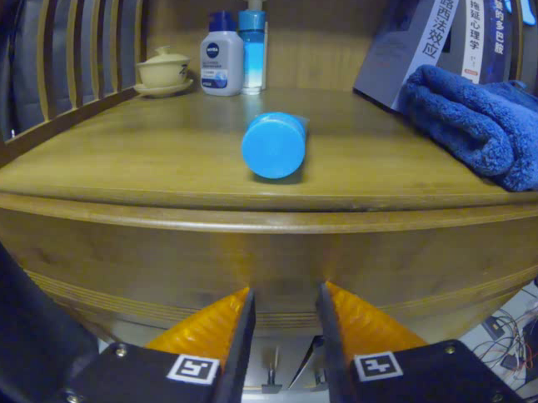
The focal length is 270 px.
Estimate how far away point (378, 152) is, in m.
0.179
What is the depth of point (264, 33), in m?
0.327
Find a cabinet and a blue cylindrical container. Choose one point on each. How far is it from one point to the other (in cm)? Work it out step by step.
Cabinet: pixel (283, 266), depth: about 13.0 cm
Blue cylindrical container: pixel (275, 143), depth: about 12.4 cm
Gap in the image plane: about 6.8 cm
Depth gap = 13.0 - 12.4 = 0.6 cm
Distance = sqrt(gap in the image plane^2 + depth gap^2) = sqrt(6.8^2 + 0.6^2) = 6.8 cm
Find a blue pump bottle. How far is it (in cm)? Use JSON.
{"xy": [252, 46], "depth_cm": 32.6}
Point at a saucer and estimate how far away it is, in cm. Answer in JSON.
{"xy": [163, 90], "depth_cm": 32.0}
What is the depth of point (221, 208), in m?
0.123
